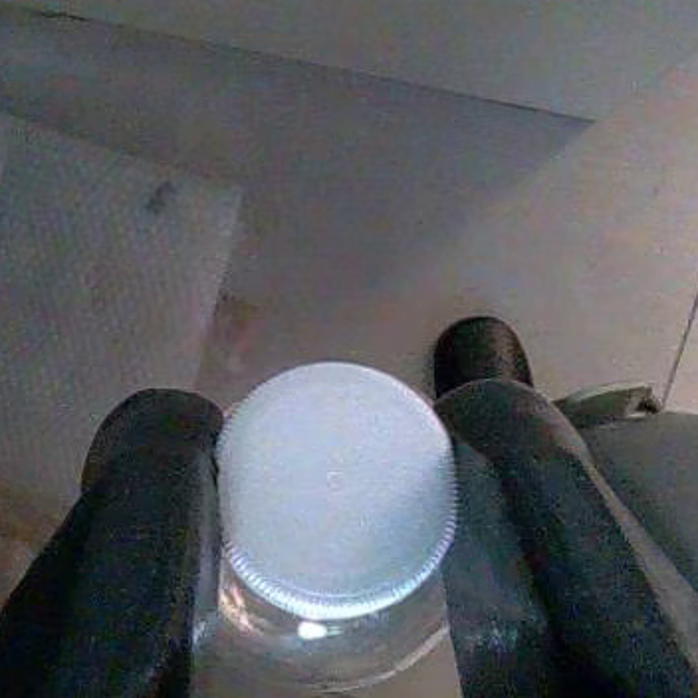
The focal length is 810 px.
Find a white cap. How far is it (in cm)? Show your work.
Location: (336, 457)
Edges: (327, 363), (348, 618)
Span in pixels = √((348 - 327)² + (618 - 363)²) = 256 px
True span ≈ 2.9 cm
Depth = focal length × true span / span in pixels = 810 × 2.9 / 256 = 9.2 cm
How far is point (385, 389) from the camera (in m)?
0.092
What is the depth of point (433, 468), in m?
0.090
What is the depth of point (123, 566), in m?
0.065
